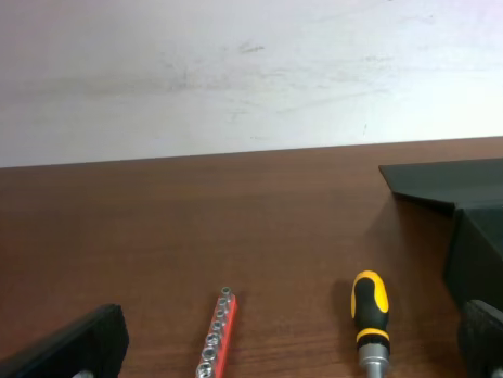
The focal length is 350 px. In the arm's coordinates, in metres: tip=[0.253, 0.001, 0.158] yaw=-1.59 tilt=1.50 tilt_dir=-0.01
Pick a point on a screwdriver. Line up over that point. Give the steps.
Screwdriver: at (370, 297)
Going straight down, the gripper lands: below the picture
Offset right in the picture ≈ 0.055 m
Offset up in the picture ≈ 0.142 m
Picture right, in the arm's axes = (cos(yaw), sin(yaw)) = (cos(-1.59), sin(-1.59)) = (-0.019, -1.000)
Picture up, in the arm's axes = (-sin(yaw), cos(yaw)) = (1.000, -0.019)
Move = offset right × picture right + offset up × picture up = 0.055 × (-0.019, -1.000) + 0.142 × (1.000, -0.019) = (0.141, -0.058) m
Target = tip + move = (0.253, 0.001) + (0.141, -0.058) = (0.394, -0.057) m
Length of the move = √(0.141² + (-0.058)²) = 0.152 m
Already lined up (within 0.02 m)? 0.152 ≥ 0.02, so no
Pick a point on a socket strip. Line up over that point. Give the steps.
Socket strip: at (213, 356)
Going straight down, the gripper lands: below the picture
Offset right in the picture ≈ -0.066 m
Offset up in the picture ≈ 0.096 m
Picture right, in the arm's axes = (cos(yaw), sin(yaw)) = (cos(-1.59), sin(-1.59)) = (-0.019, -1.000)
Picture up, in the arm's axes = (-sin(yaw), cos(yaw)) = (1.000, -0.019)
Move = offset right × picture right + offset up × picture up = -0.066 × (-0.019, -1.000) + 0.096 × (1.000, -0.019) = (0.097, 0.064) m
Target = tip + move = (0.253, 0.001) + (0.097, 0.064) = (0.350, 0.065) m
Length of the move = √(0.097² + 0.064²) = 0.116 m
Already lined up (within 0.02 m)? 0.116 ≥ 0.02, so no
